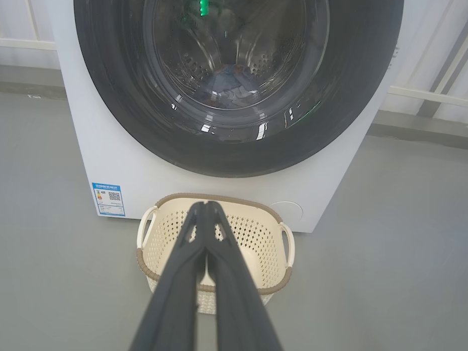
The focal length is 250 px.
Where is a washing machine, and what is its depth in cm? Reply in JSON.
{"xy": [281, 103], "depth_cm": 45.6}
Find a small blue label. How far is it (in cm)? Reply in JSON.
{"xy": [106, 191], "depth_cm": 56.9}
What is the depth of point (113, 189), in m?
0.564
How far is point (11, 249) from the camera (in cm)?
53.7
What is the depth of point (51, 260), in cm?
52.8
